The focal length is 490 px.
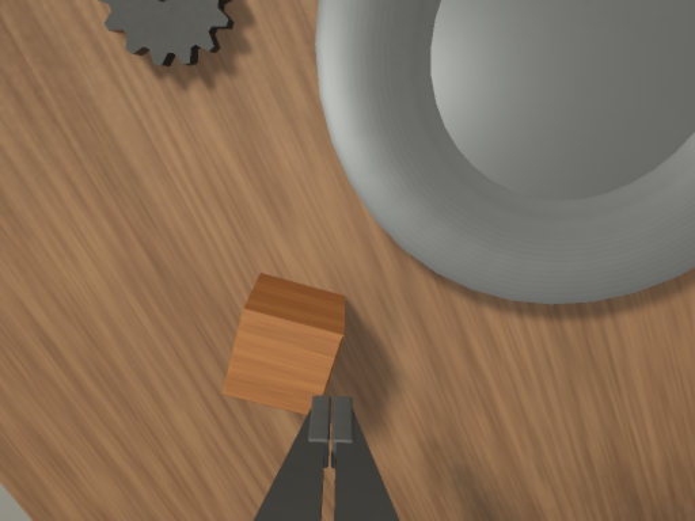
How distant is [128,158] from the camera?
0.697 ft

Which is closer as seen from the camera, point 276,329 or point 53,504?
point 276,329

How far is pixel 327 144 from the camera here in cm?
21.0

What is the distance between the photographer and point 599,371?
0.246 metres

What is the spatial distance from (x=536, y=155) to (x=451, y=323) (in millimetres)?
86

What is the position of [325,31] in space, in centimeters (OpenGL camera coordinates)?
(-0.8, 8.5, -18.3)

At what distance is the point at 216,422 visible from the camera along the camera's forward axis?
0.845 ft

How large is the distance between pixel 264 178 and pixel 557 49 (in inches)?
5.09

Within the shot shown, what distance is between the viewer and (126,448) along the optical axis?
263 millimetres

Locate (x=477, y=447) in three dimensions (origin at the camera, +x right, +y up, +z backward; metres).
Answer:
(0.069, -0.099, -0.262)

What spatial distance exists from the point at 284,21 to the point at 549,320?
0.178 meters

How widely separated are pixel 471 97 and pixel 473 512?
222 mm

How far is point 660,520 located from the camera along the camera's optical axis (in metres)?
0.278

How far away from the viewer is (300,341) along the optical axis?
19.5 centimetres

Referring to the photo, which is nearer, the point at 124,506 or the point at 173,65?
the point at 173,65

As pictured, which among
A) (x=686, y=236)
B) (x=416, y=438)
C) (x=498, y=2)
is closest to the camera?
(x=498, y=2)

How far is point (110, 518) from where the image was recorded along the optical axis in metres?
0.280

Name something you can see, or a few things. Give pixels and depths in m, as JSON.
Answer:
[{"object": "block", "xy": [285, 345], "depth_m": 0.196}, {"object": "plate", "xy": [520, 137], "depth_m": 0.205}]
